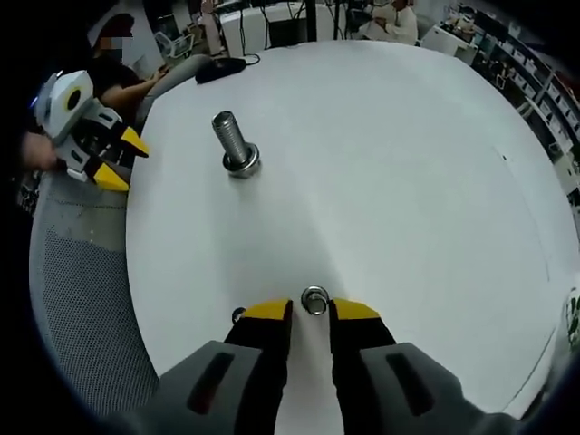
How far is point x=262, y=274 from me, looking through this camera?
14.8 cm

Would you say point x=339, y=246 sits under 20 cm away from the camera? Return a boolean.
true

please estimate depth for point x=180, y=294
14.1 cm

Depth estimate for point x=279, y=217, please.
16.6 cm

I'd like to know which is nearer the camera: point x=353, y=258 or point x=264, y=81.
point x=353, y=258

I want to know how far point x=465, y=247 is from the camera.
14.4 cm

